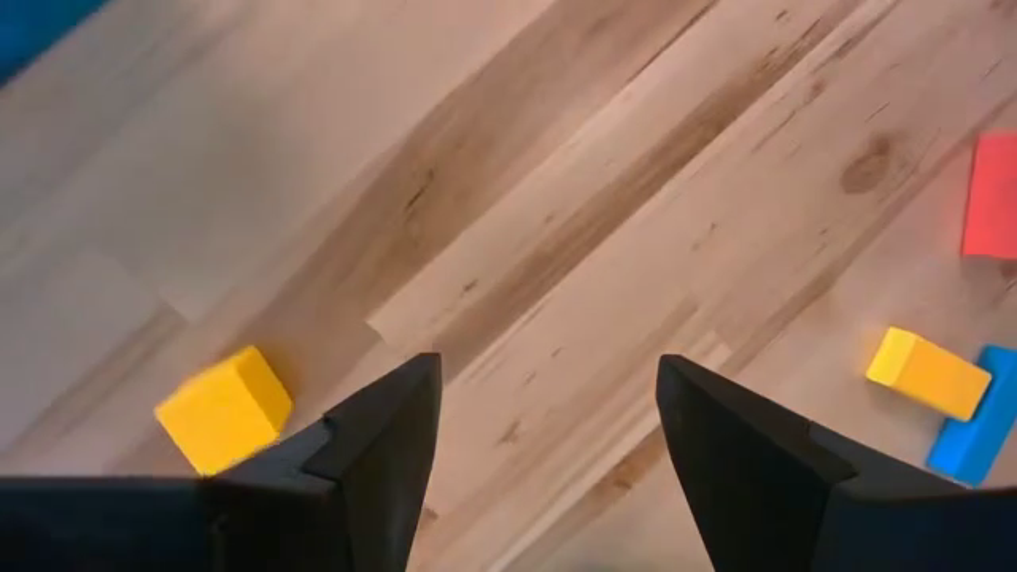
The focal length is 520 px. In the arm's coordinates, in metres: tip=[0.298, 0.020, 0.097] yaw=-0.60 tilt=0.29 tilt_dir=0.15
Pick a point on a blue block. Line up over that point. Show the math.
Blue block: at (970, 444)
Spot straight below the gripper: (478, 296)
Error right in the image: about 0.265 m
Error up in the image: about -0.090 m
Image right, in the arm's axes = (cos(yaw), sin(yaw)) = (cos(-0.60), sin(-0.60)) = (0.825, -0.565)
Image up, in the arm's axes = (-sin(yaw), cos(yaw)) = (0.565, 0.825)
Move = error right * image right + error up * image up = 0.265 * (0.825, -0.565) + (-0.090) * (0.565, 0.825) = (0.168, -0.224) m
New position = tip + move = (0.298, 0.020) + (0.168, -0.224) = (0.466, -0.204) m
Distance to move = sqrt(0.168^2 + (-0.224)^2) = 0.280 m
Lined up before moving (within 0.02 m)? 0.280 >= 0.02, so no
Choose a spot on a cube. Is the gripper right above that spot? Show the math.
Cube: at (224, 413)
Spot straight below the gripper: (478, 296)
Error right in the image: about -0.094 m
Error up in the image: about -0.033 m
Image right, in the arm's axes = (cos(yaw), sin(yaw)) = (cos(-0.60), sin(-0.60)) = (0.825, -0.565)
Image up, in the arm's axes = (-sin(yaw), cos(yaw)) = (0.565, 0.825)
Move = error right * image right + error up * image up = -0.094 * (0.825, -0.565) + (-0.033) * (0.565, 0.825) = (-0.096, 0.026) m
New position = tip + move = (0.298, 0.020) + (-0.096, 0.026) = (0.202, 0.046) m
Distance to move = sqrt((-0.096)^2 + 0.026^2) = 0.099 m
Lined up (within 0.02 m)? 0.099 >= 0.02, so no
